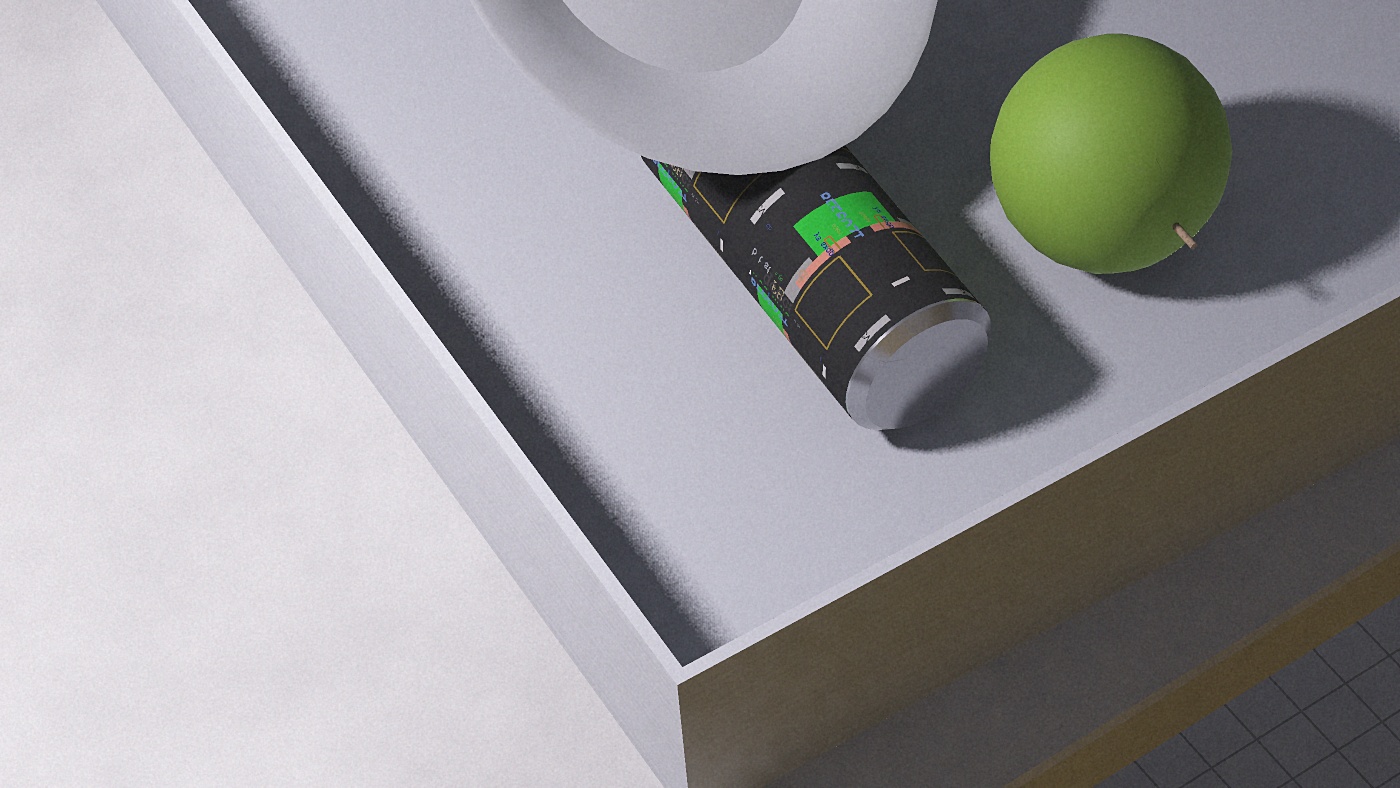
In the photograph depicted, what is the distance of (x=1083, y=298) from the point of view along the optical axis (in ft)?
4.41

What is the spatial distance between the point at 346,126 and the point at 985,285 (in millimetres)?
223

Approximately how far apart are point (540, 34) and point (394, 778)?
23.1cm

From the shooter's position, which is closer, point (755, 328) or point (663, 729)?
point (663, 729)

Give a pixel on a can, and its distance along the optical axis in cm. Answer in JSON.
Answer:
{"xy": [843, 282], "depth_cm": 129.0}

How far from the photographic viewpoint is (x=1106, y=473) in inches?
48.28

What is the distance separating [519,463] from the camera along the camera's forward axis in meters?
1.23

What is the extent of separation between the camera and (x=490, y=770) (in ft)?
4.11

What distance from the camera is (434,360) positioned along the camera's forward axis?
4.120 ft

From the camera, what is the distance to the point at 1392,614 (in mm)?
2216

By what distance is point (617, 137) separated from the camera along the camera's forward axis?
4.218ft

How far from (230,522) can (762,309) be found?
18.3cm

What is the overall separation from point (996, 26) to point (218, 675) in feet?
1.15

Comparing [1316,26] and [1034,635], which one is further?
[1316,26]

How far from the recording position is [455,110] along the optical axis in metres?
1.41

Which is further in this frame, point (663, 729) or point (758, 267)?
point (758, 267)

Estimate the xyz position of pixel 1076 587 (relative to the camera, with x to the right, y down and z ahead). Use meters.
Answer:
(0.113, 0.058, 1.264)

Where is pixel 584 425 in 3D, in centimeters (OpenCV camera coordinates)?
(-3.6, 1.0, 132.5)
